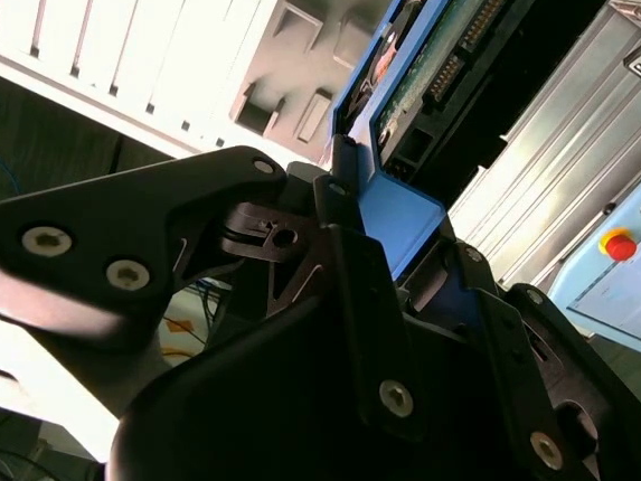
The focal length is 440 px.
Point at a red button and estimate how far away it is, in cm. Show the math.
Pixel: (621, 246)
Endpoints: (610, 238), (630, 258)
Size in the image = sqrt((630 - 610)^2 + (258 - 238)^2) = 28 px
True size: about 3.1 cm
Distance = focal length * true size / size in the image = 440 * 3.1 / 28 = 48.7 cm
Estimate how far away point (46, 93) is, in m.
0.46
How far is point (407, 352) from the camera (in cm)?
7.6
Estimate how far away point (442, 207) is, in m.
0.13
